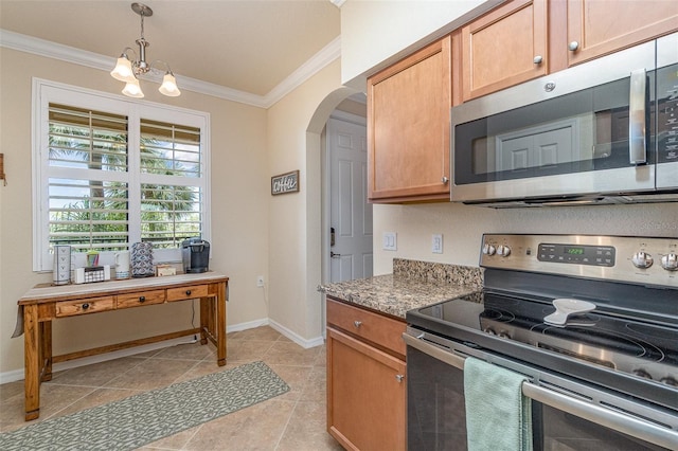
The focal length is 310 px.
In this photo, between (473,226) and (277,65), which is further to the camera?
(277,65)

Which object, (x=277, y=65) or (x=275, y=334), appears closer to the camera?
(x=277, y=65)

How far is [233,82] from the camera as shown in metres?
3.26

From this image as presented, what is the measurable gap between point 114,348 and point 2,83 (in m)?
2.32

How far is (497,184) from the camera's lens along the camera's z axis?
1172 millimetres

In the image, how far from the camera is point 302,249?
3.11 metres

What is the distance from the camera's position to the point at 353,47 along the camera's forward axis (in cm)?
182

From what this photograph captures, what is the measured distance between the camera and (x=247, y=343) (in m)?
3.17

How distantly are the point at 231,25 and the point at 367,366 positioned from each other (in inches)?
98.2

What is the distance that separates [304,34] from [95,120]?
2012 millimetres

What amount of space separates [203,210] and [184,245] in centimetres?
47

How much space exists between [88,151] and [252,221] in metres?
1.62

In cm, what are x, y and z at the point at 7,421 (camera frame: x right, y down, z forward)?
(-209, 124, 196)

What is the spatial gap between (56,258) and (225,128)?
1939mm

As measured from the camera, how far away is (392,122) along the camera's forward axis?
1629mm

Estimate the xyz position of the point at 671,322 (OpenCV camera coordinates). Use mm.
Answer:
(1035, 302, 967)

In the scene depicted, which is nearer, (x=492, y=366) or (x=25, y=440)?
(x=492, y=366)

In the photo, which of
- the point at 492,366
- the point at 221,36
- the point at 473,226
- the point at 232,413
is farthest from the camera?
the point at 221,36

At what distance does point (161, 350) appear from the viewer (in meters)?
3.01

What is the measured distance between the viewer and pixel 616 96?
90 centimetres

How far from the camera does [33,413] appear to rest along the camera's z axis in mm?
1982

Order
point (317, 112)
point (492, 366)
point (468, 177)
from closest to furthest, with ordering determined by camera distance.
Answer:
point (492, 366)
point (468, 177)
point (317, 112)

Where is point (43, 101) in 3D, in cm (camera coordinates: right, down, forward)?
(-244, -103, 257)
